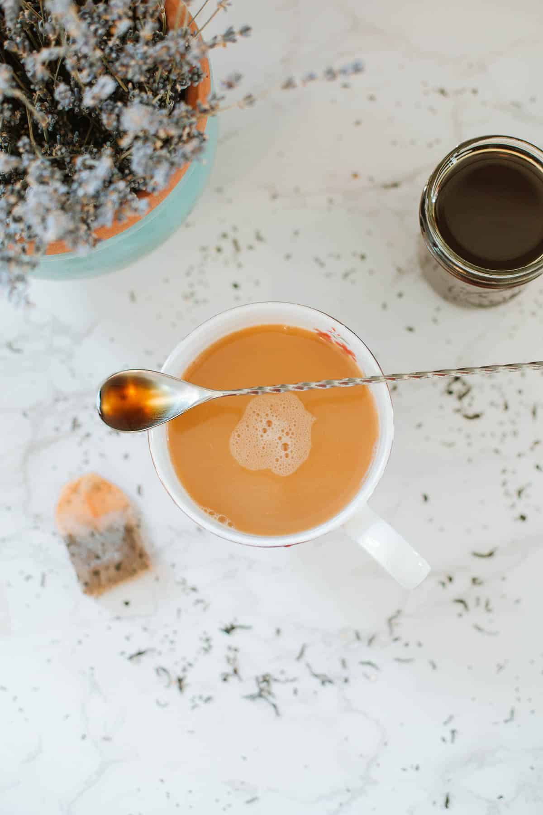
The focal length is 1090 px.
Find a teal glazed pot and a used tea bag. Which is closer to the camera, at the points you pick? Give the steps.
Teal glazed pot: pixel (159, 213), depth ≈ 38.4 cm
Used tea bag: pixel (99, 533), depth ≈ 43.5 cm
Depths: 38.4 < 43.5
Answer: teal glazed pot
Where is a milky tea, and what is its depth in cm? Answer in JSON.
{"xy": [275, 433], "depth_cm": 40.1}
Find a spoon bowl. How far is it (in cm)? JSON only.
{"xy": [146, 399], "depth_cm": 39.4}
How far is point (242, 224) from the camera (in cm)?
43.6
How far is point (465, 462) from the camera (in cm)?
43.1
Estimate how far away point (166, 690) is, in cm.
43.3
